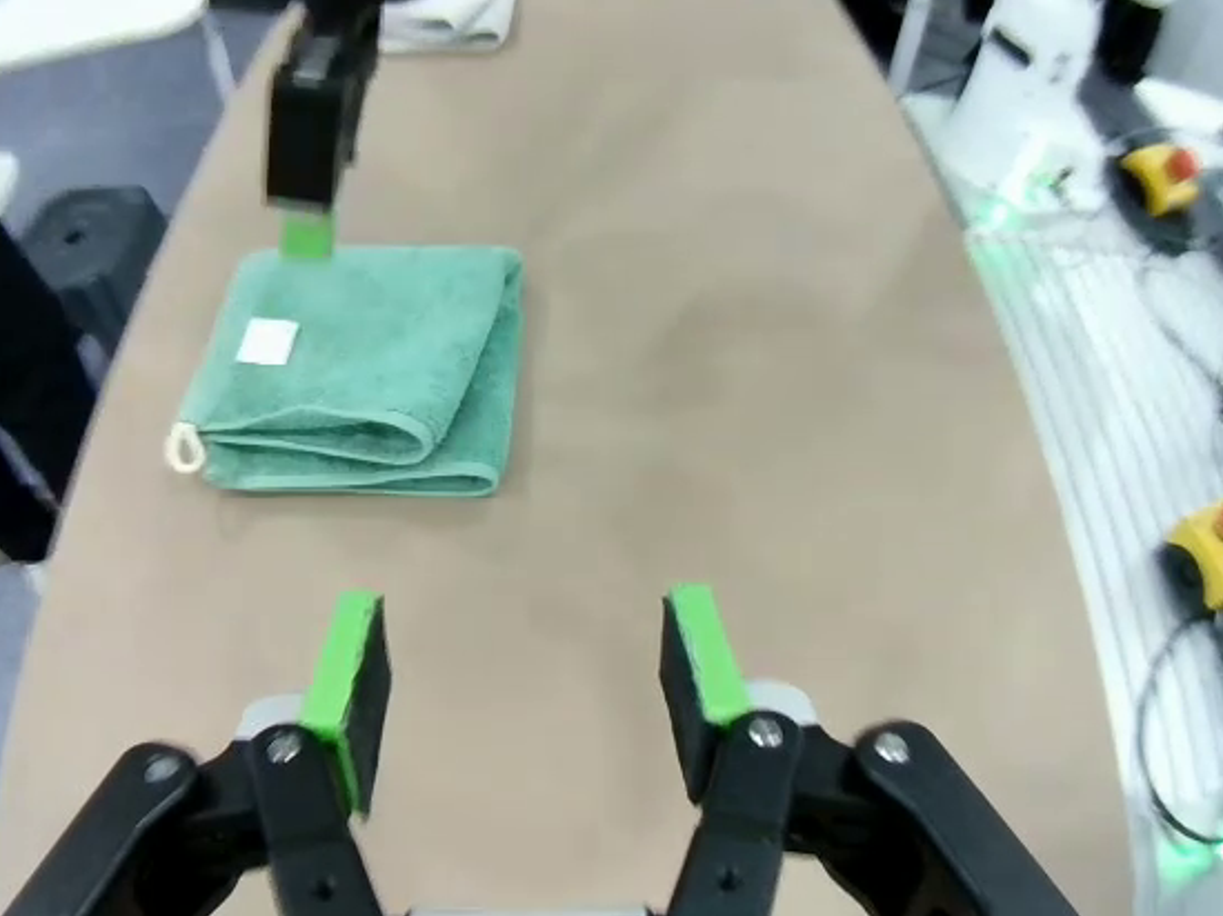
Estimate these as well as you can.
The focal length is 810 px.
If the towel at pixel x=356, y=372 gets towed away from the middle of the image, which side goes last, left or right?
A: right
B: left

A: right

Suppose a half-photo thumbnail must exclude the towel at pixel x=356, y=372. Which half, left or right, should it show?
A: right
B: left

A: right

